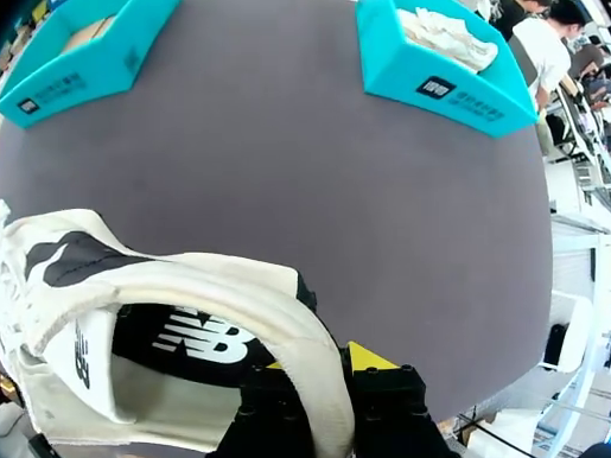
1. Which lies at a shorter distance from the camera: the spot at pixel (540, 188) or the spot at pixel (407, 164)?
The spot at pixel (407, 164)
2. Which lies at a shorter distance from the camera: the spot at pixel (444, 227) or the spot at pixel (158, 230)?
The spot at pixel (158, 230)
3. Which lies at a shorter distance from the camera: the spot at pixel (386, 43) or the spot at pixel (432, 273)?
The spot at pixel (386, 43)
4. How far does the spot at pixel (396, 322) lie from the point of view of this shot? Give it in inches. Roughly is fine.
14 inches
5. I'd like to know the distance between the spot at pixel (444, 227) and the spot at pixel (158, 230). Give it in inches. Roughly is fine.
18 inches
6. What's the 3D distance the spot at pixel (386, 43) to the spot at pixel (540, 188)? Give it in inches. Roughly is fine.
24 inches
